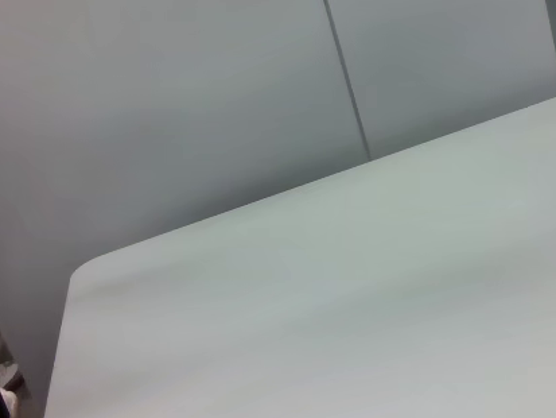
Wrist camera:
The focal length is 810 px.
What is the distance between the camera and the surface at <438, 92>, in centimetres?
It's 80.0 centimetres away.
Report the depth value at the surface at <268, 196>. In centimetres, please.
Its depth is about 81.5 centimetres.
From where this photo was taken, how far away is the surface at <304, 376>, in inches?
Close to 19.8 inches.
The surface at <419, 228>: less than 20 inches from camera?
no
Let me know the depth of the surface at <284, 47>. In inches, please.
Estimated at 30.1 inches.
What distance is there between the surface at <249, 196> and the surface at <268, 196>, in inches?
Straight line: 0.7 inches.
